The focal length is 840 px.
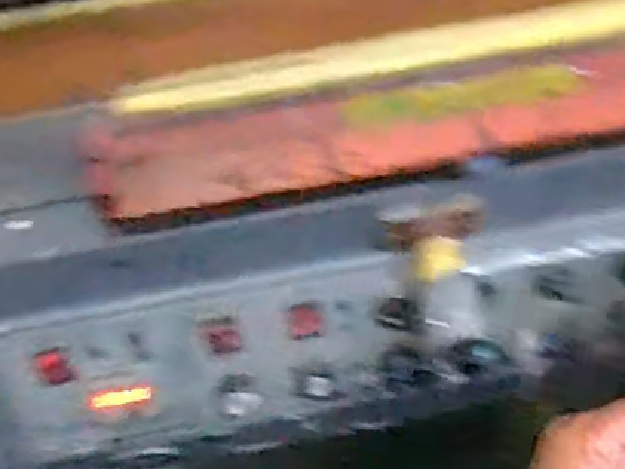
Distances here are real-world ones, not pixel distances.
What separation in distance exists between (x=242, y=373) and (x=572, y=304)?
23.9cm

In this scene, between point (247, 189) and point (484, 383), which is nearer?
point (247, 189)

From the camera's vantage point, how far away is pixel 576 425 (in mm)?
352

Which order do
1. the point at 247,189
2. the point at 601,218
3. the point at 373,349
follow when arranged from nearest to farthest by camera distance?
the point at 247,189 < the point at 601,218 < the point at 373,349

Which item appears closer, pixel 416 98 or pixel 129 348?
pixel 416 98

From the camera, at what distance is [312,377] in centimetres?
59.6

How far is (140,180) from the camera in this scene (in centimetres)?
46.5

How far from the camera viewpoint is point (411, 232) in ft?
1.728

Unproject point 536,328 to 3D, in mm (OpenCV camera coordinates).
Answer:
(162, 68, 602)

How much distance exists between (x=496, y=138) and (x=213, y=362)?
0.862ft

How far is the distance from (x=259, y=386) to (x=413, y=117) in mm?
239

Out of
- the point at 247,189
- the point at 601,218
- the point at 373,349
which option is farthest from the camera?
the point at 373,349

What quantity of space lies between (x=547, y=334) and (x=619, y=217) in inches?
4.24

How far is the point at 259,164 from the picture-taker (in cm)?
46.7

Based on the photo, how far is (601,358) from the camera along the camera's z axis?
60.8cm

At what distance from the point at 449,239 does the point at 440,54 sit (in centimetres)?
12.1

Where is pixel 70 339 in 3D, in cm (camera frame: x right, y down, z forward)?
(-16.5, 7.2, 57.8)

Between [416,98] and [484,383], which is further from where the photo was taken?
[484,383]

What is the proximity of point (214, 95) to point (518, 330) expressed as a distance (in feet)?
0.920

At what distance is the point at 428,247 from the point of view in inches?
20.80

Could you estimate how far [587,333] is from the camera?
602 millimetres

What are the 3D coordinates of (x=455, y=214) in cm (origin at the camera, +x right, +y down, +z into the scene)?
(8.9, -1.2, 52.6)

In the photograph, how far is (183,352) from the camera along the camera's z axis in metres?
0.593
